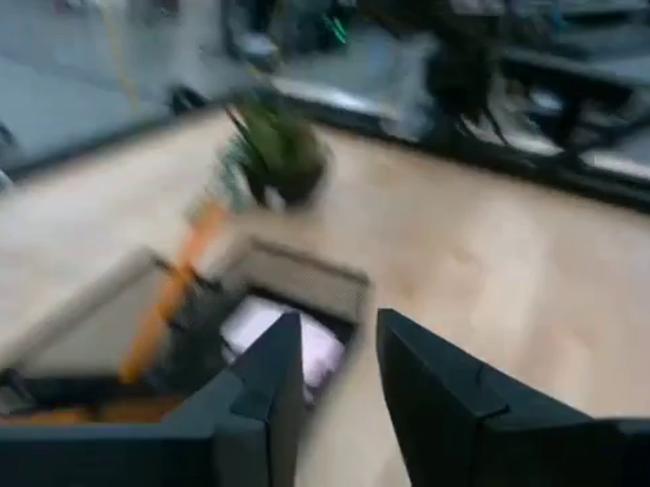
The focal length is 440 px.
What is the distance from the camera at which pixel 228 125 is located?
671 mm

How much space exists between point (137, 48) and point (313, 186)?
4.860m

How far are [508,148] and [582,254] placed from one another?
211 mm

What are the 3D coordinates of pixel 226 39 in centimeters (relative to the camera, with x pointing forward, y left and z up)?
(447.3, 101.9, 210.5)

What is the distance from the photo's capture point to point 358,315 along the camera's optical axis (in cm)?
35.3

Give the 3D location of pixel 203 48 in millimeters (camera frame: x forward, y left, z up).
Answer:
(4572, 1289, 2074)

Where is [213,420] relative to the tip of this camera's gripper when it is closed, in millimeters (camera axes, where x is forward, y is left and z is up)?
(-53, 17, -3)

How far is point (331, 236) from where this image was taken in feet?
1.465

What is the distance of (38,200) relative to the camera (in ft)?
1.480

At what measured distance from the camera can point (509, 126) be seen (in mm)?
636

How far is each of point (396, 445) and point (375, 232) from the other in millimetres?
235

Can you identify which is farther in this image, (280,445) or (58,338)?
(58,338)

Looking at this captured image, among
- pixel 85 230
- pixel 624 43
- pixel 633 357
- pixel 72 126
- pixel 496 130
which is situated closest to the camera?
pixel 633 357

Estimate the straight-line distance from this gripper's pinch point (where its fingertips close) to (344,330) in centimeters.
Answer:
23.3

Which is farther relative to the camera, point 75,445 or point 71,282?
point 71,282

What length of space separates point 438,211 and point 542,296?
15.0 centimetres

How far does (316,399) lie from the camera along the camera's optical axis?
28.5 cm

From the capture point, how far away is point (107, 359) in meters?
0.196

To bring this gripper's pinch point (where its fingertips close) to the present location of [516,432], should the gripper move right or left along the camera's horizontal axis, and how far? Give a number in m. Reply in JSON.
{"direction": "right", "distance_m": 0.019}

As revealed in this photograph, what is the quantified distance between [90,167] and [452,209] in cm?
44.1

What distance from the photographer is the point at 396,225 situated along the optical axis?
474mm

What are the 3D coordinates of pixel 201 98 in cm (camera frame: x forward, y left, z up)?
(69.6, 20.1, 23.5)

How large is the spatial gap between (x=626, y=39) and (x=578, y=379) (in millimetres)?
1029

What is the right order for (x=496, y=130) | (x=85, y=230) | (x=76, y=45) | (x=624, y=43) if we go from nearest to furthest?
1. (x=85, y=230)
2. (x=496, y=130)
3. (x=624, y=43)
4. (x=76, y=45)

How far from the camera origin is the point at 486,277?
1.348 feet

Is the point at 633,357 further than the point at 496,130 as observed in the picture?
No

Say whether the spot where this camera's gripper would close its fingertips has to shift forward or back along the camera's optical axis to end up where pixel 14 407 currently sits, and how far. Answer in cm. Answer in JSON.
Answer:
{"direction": "forward", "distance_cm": 5.4}
